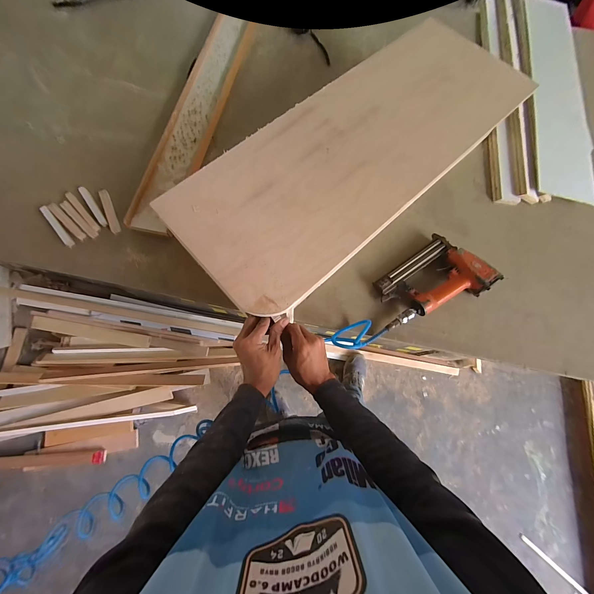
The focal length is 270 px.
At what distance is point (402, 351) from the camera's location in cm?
137.5

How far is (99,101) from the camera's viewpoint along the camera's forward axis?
0.77 m

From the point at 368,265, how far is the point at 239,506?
0.53 metres

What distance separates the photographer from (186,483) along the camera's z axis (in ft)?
1.11

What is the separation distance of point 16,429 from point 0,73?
53.72 inches

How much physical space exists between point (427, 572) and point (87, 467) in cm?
149.6

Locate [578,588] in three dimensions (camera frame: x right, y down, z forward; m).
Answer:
(1.088, 1.128, 1.035)

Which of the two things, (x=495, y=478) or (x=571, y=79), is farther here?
(x=495, y=478)

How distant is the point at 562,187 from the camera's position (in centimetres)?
73.5

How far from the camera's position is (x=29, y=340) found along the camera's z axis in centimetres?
129.2

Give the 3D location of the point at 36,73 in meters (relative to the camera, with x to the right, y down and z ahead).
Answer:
(-0.749, -0.644, 0.771)

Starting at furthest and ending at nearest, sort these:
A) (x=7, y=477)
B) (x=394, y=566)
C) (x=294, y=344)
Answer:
(x=7, y=477), (x=294, y=344), (x=394, y=566)

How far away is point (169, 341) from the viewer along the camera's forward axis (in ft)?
4.11

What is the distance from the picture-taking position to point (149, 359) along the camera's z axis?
1241 mm

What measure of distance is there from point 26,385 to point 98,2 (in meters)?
1.53

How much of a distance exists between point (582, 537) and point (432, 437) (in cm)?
68.2

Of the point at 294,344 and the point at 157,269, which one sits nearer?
the point at 294,344

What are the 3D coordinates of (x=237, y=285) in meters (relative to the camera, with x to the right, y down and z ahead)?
(-0.102, -0.020, 0.464)

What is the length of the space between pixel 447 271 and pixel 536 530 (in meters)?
1.32

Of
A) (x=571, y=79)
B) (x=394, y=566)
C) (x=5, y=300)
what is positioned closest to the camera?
(x=394, y=566)

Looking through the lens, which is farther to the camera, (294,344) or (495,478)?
(495,478)

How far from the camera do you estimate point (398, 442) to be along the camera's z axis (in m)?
0.39

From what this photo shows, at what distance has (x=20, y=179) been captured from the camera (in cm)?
66.5
